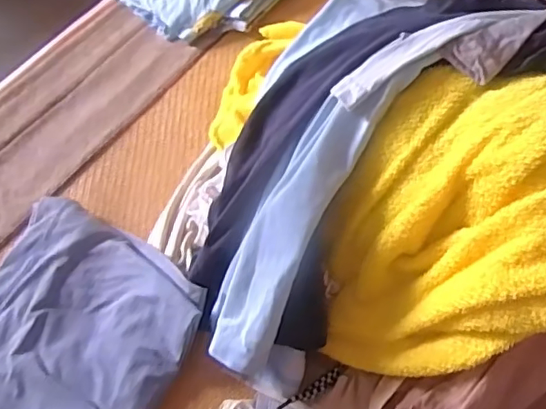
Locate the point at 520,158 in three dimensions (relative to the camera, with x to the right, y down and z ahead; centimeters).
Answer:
(15.9, -2.9, 33.3)

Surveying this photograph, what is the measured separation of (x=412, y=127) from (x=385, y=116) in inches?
0.92

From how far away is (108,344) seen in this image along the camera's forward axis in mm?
545

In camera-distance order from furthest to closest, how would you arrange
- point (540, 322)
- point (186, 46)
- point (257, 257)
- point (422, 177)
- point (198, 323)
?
point (186, 46), point (198, 323), point (257, 257), point (422, 177), point (540, 322)

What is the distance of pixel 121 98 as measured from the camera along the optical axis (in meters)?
0.710

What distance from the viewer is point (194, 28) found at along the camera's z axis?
71.9cm

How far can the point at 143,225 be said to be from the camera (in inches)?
24.77

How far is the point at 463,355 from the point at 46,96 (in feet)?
1.928

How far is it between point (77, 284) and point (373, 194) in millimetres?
330

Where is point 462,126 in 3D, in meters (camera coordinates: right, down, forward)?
(0.137, -0.057, 0.382)

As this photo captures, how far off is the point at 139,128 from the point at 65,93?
4.61 inches

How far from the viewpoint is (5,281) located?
603 millimetres

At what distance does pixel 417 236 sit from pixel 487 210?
5.7cm

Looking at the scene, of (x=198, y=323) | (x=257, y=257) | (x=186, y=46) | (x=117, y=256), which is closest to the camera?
(x=257, y=257)

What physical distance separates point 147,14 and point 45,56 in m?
0.136

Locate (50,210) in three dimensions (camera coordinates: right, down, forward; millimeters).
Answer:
(-230, 8, 620)

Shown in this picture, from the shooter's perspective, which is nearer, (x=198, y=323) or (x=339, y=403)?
(x=339, y=403)

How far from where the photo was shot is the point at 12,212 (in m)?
0.659

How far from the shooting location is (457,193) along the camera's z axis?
1.209 feet

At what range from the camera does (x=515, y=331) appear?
33.7cm

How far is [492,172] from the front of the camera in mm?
348

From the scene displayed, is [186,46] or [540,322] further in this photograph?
[186,46]

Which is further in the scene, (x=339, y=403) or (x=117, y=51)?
(x=117, y=51)
